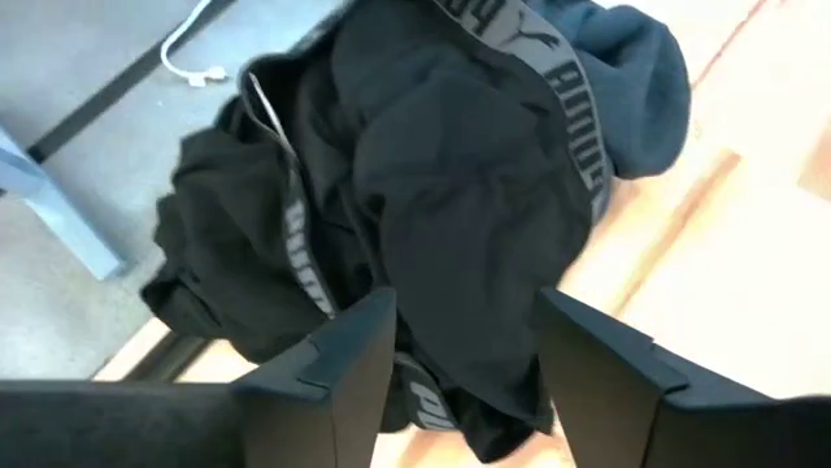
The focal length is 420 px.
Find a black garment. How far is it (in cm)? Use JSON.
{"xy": [422, 118], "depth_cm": 18.3}
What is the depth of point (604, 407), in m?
0.070
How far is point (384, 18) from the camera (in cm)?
21.3
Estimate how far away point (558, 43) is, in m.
0.220
